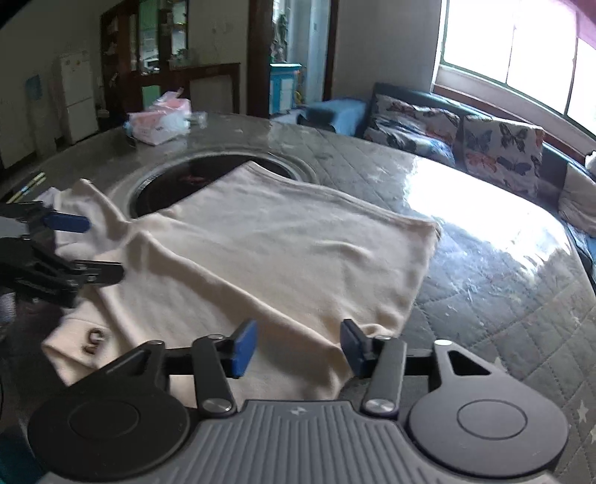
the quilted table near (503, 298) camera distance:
0.225 m
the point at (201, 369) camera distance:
0.072 m
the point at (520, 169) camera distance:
1.277 m
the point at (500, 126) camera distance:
1.261 m
